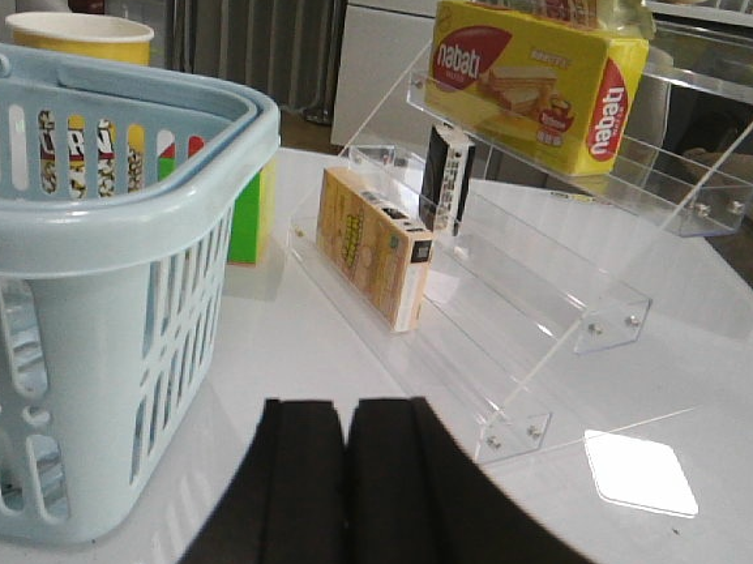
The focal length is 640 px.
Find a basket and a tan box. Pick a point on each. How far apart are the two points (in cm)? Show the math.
Basket: pixel (90, 223), depth ≈ 20.0 cm
Tan box: pixel (369, 243), depth ≈ 52.3 cm
Gap in the image plane ≈ 10.5 cm
Depth gap = 52.3 - 20.0 = 32.3 cm
Distance = sqrt(gap in the image plane^2 + depth gap^2) = sqrt(10.5^2 + 32.3^2) = 34.0 cm
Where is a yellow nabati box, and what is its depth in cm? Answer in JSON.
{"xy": [534, 73], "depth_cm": 46.2}
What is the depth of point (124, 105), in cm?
39.0
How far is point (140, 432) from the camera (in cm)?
30.7
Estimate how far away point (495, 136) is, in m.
0.505
